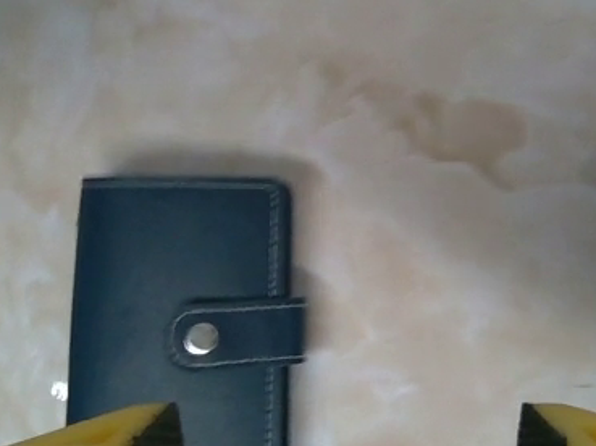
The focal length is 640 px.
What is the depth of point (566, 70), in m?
0.22
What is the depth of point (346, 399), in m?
0.21
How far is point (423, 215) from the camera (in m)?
0.22
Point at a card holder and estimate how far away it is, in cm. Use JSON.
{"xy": [188, 317], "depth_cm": 20.3}
